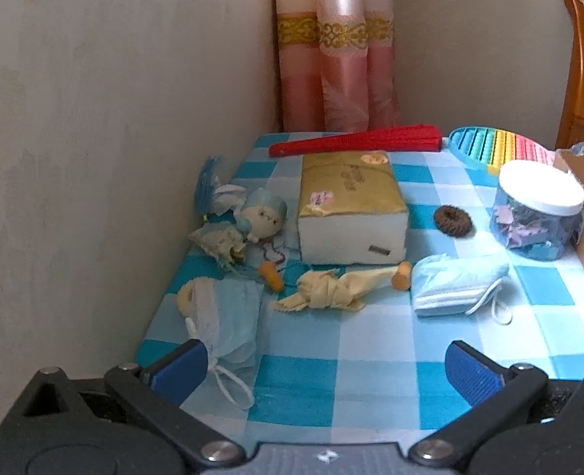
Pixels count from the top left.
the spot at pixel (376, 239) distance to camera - 12 in
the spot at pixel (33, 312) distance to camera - 7 in
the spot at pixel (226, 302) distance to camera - 10 in
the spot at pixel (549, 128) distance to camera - 43 in
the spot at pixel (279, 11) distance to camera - 25 in
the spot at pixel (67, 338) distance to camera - 8 in
